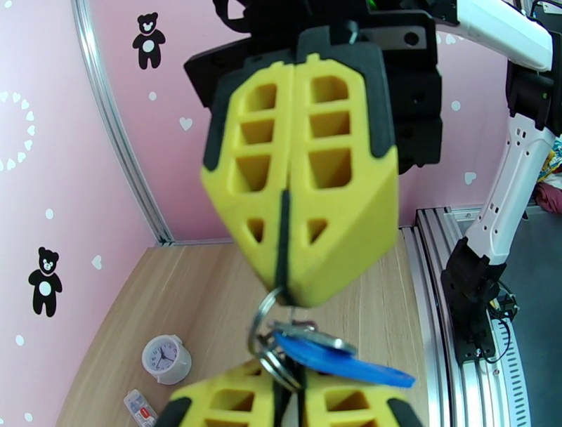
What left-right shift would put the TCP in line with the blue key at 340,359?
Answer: 0.4 in to the right
